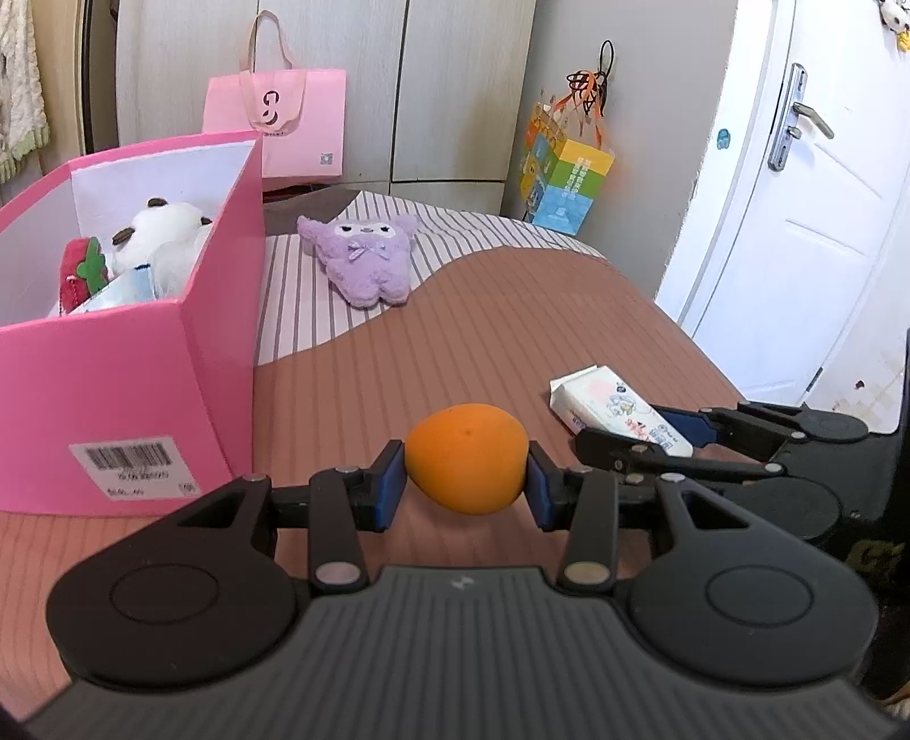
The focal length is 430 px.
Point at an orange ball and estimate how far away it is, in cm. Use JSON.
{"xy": [466, 456], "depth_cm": 12.6}
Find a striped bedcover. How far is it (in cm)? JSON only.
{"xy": [305, 312], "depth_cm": 28.9}
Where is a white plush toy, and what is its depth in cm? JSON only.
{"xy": [165, 222], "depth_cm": 23.6}
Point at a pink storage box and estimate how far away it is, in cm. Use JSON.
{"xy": [128, 409], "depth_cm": 10.8}
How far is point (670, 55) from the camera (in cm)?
54.3
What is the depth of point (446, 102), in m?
0.957
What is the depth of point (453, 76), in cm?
91.6
